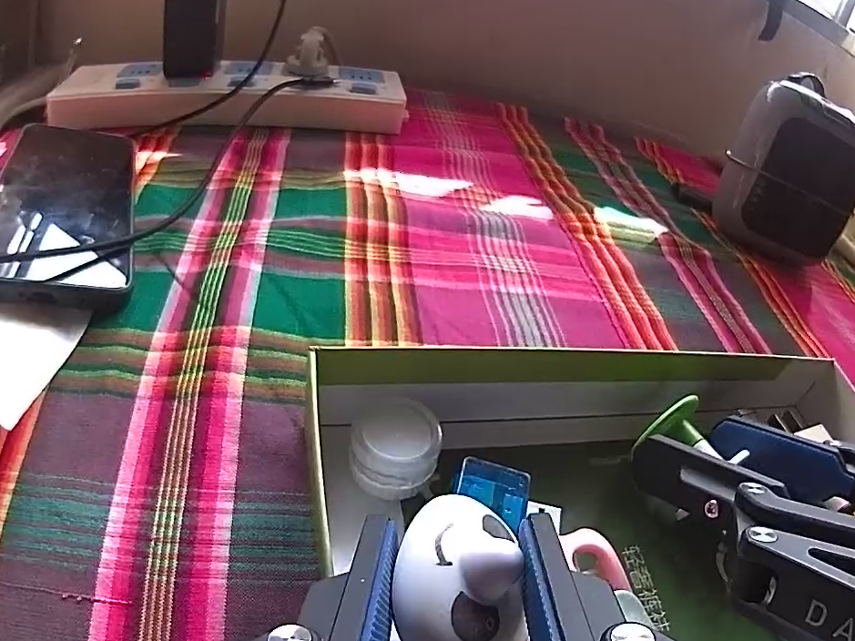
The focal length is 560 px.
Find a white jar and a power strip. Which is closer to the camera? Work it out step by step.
White jar: pixel (395, 447), depth: about 15.9 cm
Power strip: pixel (229, 112), depth: about 31.1 cm
Compare the depths: 15.9 < 31.1
Closer to the camera: white jar
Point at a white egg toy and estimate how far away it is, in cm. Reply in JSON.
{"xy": [454, 602], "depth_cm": 10.6}
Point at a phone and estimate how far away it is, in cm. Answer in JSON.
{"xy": [49, 219], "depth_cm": 18.7}
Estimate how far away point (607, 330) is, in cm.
25.5
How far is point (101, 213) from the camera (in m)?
0.210
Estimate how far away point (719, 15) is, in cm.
41.5
